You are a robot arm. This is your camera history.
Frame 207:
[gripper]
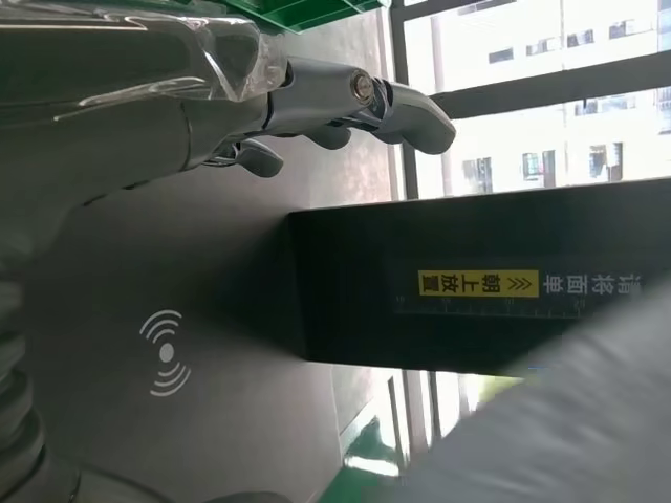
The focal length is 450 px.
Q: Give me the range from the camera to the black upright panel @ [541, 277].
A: Estimated at 32.1 centimetres.
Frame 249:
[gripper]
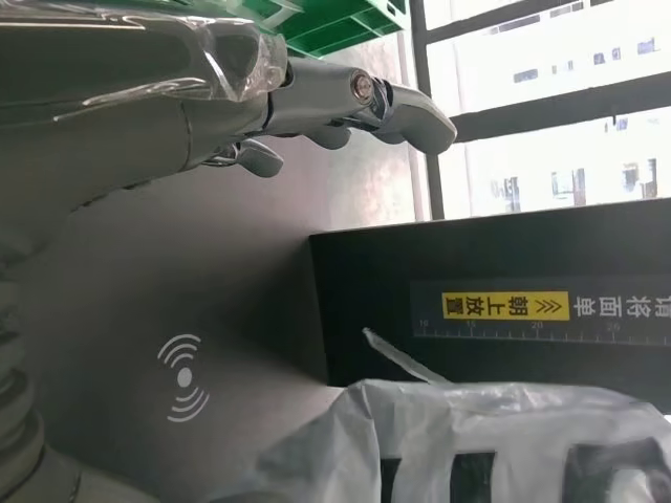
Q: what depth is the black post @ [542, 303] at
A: The depth is 31.5 centimetres.
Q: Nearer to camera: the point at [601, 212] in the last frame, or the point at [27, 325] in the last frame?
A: It's the point at [27, 325] in the last frame.
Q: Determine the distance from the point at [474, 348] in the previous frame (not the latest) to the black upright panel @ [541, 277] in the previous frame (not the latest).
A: Around 7.6 centimetres, point to point.
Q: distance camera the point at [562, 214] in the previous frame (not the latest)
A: Estimated at 31.0 centimetres.
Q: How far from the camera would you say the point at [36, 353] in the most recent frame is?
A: Maybe 19.3 centimetres.
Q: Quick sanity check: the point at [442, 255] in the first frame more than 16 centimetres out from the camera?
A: Yes
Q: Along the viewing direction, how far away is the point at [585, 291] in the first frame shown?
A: 30.8 centimetres from the camera.
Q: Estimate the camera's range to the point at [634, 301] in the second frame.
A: Approximately 28.6 centimetres.
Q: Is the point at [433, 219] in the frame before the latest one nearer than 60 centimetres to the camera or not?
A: Yes
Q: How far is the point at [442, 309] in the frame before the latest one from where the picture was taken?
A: It's roughly 35.9 centimetres from the lens.
